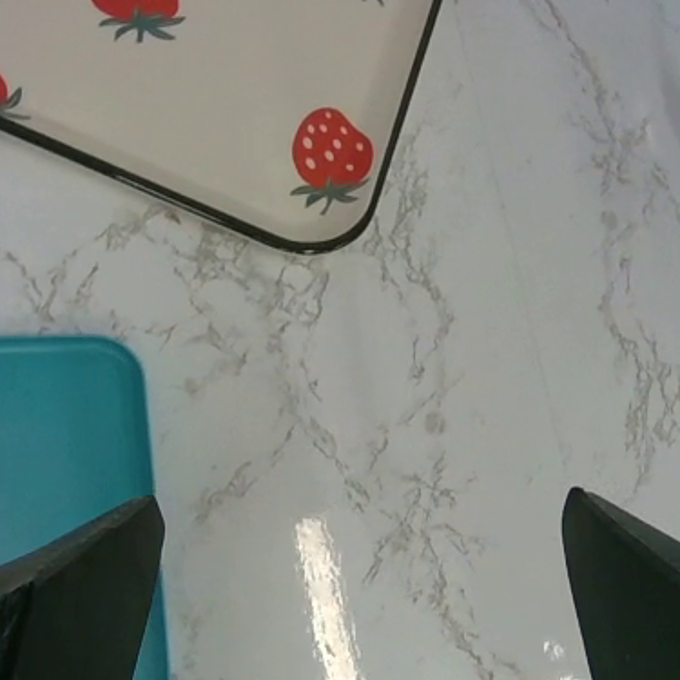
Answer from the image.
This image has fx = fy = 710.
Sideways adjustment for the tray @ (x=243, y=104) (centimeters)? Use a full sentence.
Centering the tool tip on the tray @ (x=243, y=104) calls for a sideways translation of 6.4 centimeters to the left.

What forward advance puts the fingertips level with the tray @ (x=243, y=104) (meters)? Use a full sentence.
The fingertips would come level with the tray @ (x=243, y=104) after a forward move of 0.297 meters.

